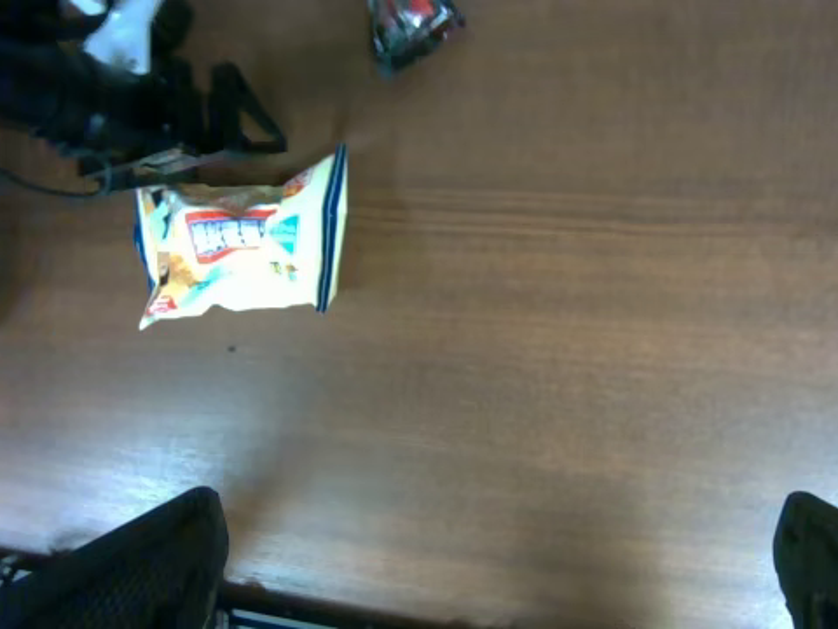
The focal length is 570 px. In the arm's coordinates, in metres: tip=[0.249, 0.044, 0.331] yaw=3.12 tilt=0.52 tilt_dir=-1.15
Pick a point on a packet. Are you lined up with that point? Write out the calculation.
Packet: pixel (241, 245)
Going straight down, the gripper lands at: (606, 376)
Error right in the image ≈ -0.284 m
Error up in the image ≈ 0.100 m
Image right, in the arm's axes = (cos(yaw), sin(yaw)) = (cos(3.12), sin(3.12)) = (-1.000, 0.022)
Image up, in the arm's axes = (-sin(yaw), cos(yaw)) = (-0.022, -1.000)
Move = error right * image right + error up * image up = -0.284 * (-1.000, 0.022) + 0.100 * (-0.022, -1.000) = (0.282, -0.106) m
New position = tip + move = (0.249, 0.044) + (0.282, -0.106) = (0.531, -0.062) m
Length of the move = sqrt(0.282^2 + (-0.106)^2) = 0.301 m
Lined up (within 0.02 m)? 0.301 >= 0.02, so no
